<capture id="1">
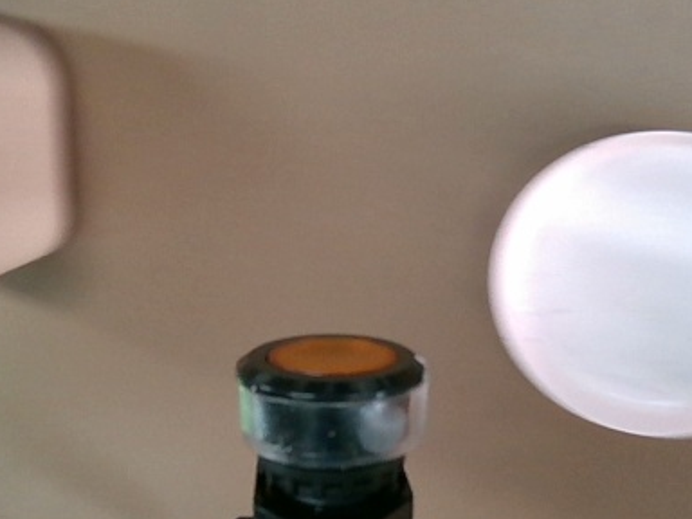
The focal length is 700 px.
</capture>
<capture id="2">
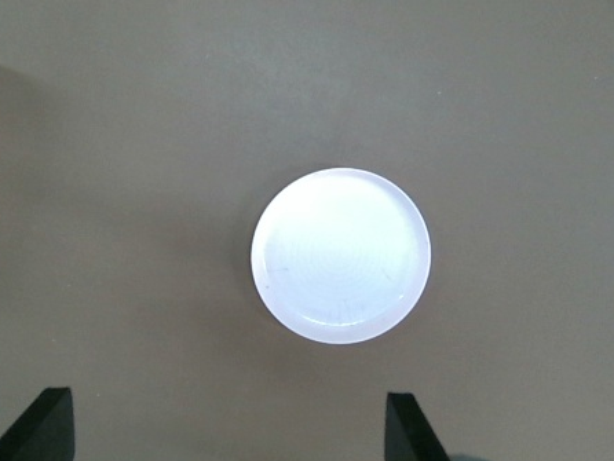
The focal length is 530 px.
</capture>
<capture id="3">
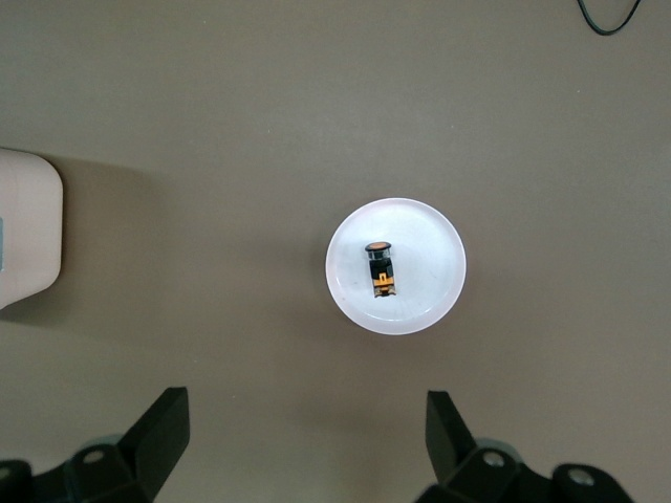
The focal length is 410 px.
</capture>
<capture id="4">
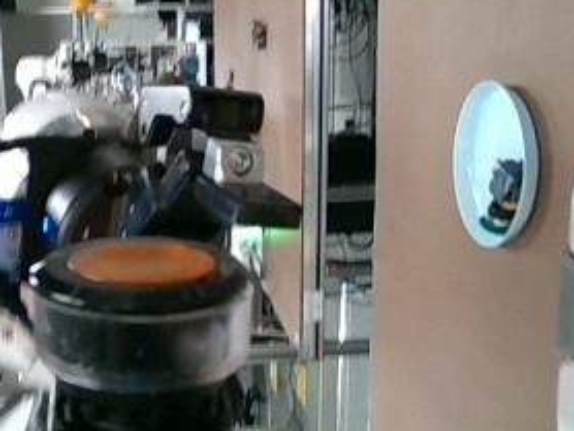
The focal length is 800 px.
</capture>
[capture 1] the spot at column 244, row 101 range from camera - 50.9 cm
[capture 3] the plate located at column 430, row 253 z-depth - 53.9 cm
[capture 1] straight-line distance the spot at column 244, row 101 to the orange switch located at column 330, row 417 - 41.5 cm
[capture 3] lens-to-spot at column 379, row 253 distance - 53.1 cm
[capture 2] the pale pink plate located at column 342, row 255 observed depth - 56.3 cm
